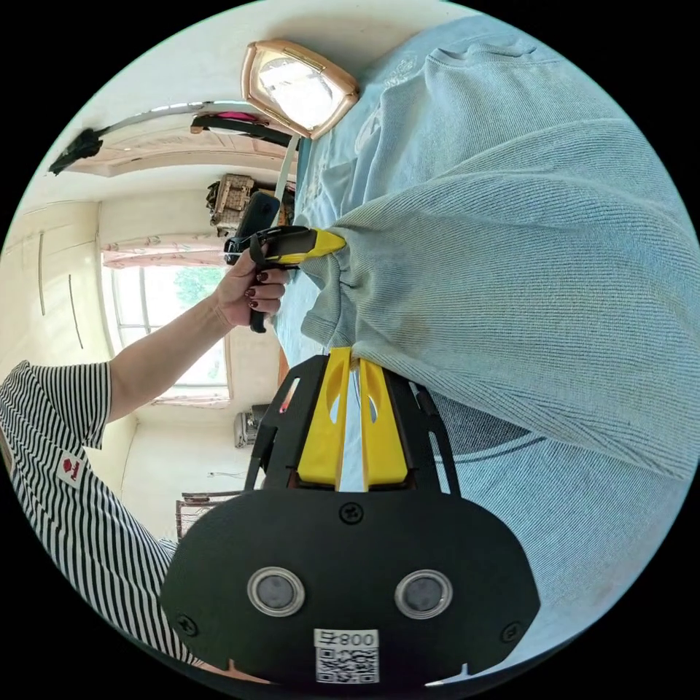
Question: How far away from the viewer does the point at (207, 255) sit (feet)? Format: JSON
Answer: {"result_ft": 6.7}

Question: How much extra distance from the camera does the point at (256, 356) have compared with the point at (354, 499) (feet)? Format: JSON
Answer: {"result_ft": 10.2}

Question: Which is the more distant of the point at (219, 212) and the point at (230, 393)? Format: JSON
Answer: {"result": "point at (230, 393)"}

